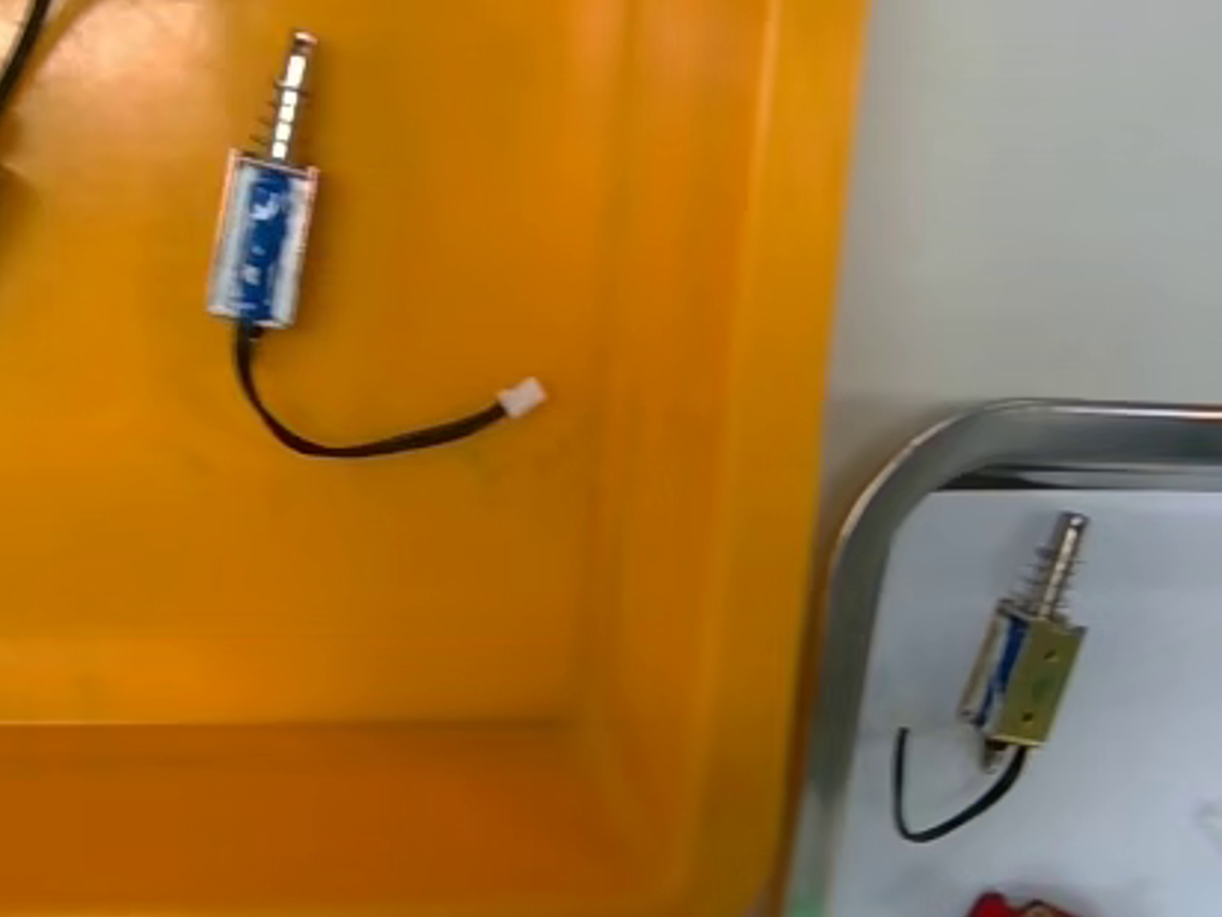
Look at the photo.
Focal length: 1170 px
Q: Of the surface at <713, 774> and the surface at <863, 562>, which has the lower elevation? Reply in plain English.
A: Of the surface at <713, 774> and the surface at <863, 562>, the surface at <863, 562> is lower.
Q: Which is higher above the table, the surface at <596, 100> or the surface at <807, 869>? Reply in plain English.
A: The one that's higher is the surface at <807, 869>.
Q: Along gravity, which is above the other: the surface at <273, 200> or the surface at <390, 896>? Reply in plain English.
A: Of the surface at <273, 200> and the surface at <390, 896>, the surface at <390, 896> is higher.
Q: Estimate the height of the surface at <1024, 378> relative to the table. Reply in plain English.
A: Relative to the table, the height of the surface at <1024, 378> is 0.0 cm.
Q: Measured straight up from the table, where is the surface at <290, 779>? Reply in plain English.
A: Relative to the table, the height of the surface at <290, 779> is 2.0 cm.
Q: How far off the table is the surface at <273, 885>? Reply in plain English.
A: Measured up from the table, the surface at <273, 885> is at 5.8 cm.
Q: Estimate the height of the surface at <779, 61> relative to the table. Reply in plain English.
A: Relative to the table, the height of the surface at <779, 61> is 6.6 cm.
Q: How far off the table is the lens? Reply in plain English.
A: The lens's height over the table is 24.1 cm.
